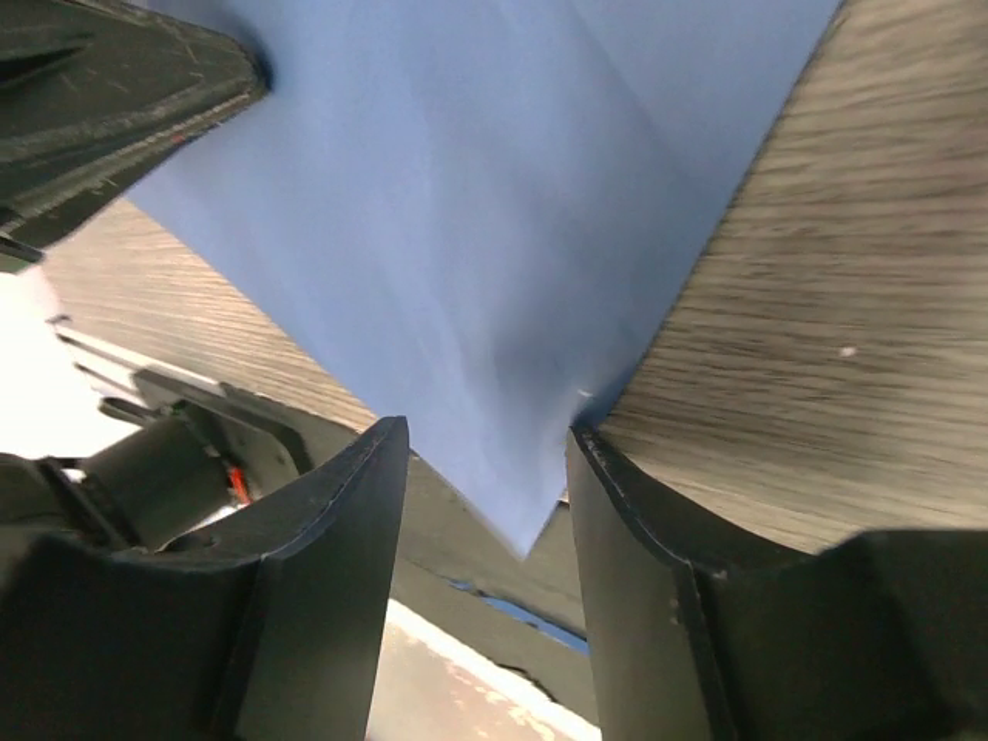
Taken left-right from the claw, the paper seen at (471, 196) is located 3 mm left.
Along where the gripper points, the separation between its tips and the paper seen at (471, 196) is 36 mm.
